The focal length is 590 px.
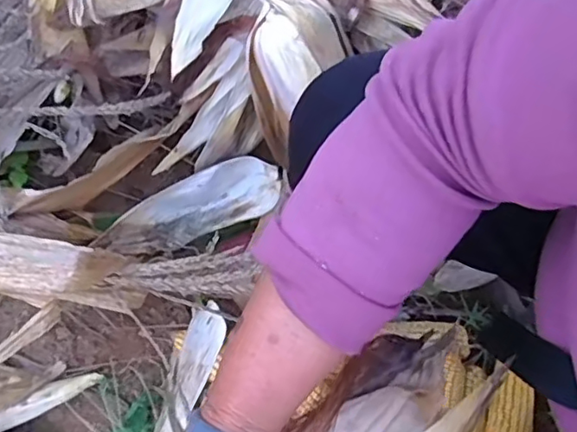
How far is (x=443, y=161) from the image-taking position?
0.290 meters

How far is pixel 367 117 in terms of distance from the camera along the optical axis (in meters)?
0.307

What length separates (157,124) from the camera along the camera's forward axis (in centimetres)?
70.9

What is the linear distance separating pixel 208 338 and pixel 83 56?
0.363 m

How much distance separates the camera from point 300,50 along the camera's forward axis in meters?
0.588

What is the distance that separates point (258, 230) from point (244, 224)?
0.083ft

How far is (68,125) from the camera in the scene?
0.642 metres

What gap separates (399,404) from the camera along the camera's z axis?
1.262 feet

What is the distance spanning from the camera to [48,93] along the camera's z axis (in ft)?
2.134

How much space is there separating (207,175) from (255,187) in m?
0.070

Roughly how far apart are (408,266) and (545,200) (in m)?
0.075

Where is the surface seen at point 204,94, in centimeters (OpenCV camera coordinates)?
(-9.6, -13.9, 67.5)

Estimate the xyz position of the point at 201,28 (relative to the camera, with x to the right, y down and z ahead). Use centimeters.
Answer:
(-8.9, -19.3, 60.7)

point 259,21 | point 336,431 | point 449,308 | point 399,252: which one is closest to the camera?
point 399,252

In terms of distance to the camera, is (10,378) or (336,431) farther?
(10,378)

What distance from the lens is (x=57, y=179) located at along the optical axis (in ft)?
2.283

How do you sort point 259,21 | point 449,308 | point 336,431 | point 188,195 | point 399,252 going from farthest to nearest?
1. point 449,308
2. point 188,195
3. point 259,21
4. point 336,431
5. point 399,252

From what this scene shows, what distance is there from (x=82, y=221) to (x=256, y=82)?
25.6cm

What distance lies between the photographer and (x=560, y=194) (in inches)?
10.22

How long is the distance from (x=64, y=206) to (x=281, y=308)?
1.374 feet

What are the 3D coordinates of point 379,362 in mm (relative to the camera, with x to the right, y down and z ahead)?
(64, 103, 415)

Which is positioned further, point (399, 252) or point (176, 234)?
point (176, 234)
